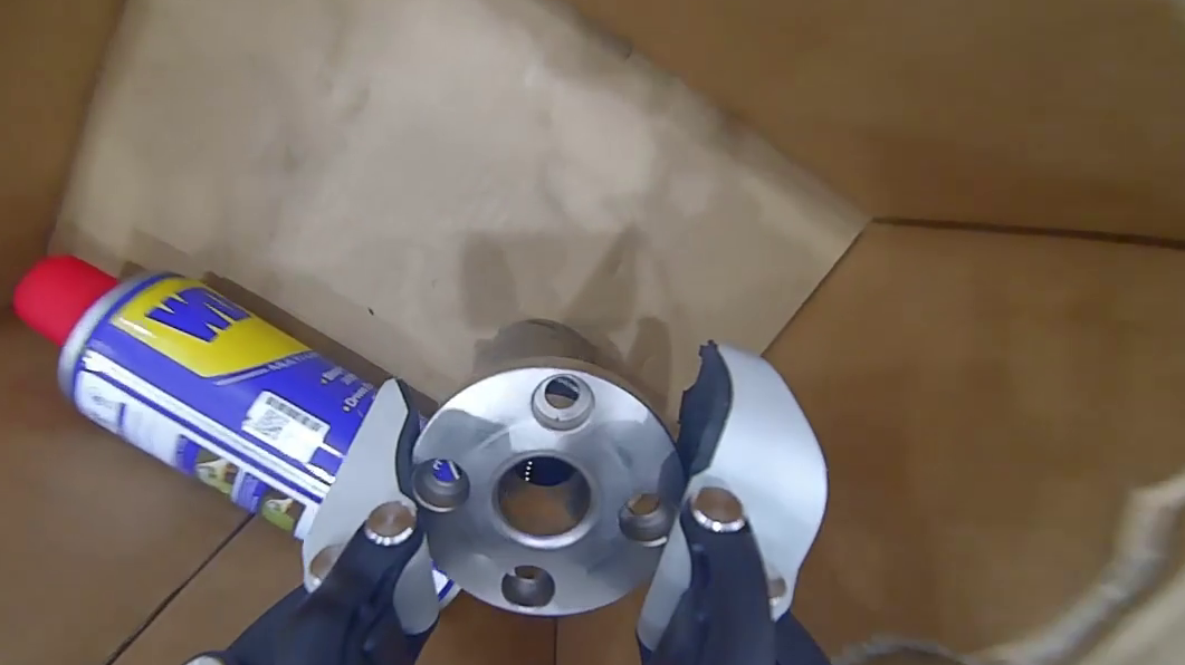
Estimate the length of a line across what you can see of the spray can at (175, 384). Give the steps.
Physical size: about 6.1 cm
Opposite edges: (140, 447), (225, 297)
Size in the image = sqrt((225 - 140)^2 + (447 - 297)^2) = 172 px
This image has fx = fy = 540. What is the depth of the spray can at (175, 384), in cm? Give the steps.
Distance = focal length * physical size / size in the image = 540 * 6.1 / 172 = 19.2 cm
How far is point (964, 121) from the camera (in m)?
0.105
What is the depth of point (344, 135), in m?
0.205
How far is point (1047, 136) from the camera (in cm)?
9.1
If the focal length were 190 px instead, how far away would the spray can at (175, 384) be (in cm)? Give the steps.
Distance = focal length * physical size / size in the image = 190 * 6.1 / 172 = 6.7 cm
